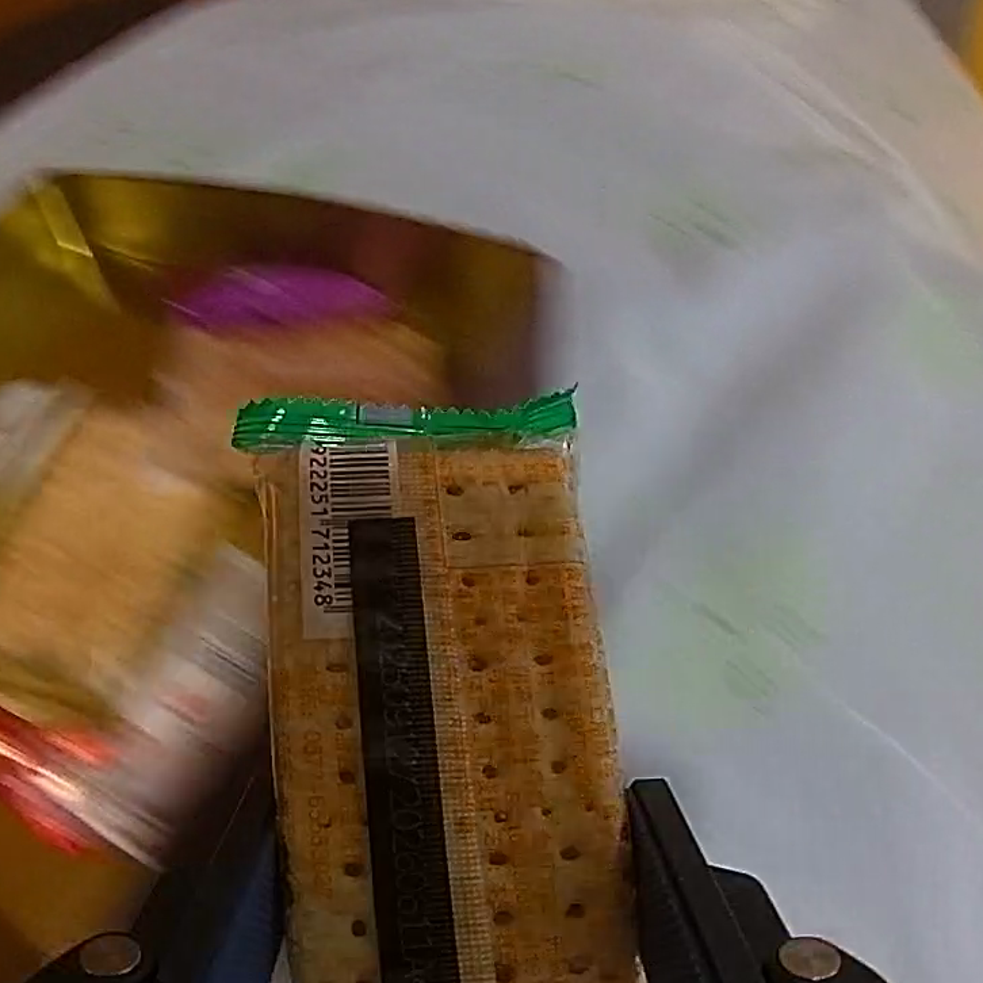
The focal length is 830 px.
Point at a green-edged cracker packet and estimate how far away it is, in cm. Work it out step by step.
Position in the image: (451, 714)
Edge pixels: (273, 767), (616, 732)
Apparent size = √((616 - 273)² + (767 - 732)²) = 345 px
True size ≈ 4.7 cm
Depth = focal length · true size / apparent size = 830 · 4.7 / 345 = 11.3 cm
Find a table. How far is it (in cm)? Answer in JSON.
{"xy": [951, 578], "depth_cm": 22.3}
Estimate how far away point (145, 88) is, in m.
0.47
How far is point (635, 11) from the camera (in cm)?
43.7
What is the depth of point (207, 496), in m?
0.23
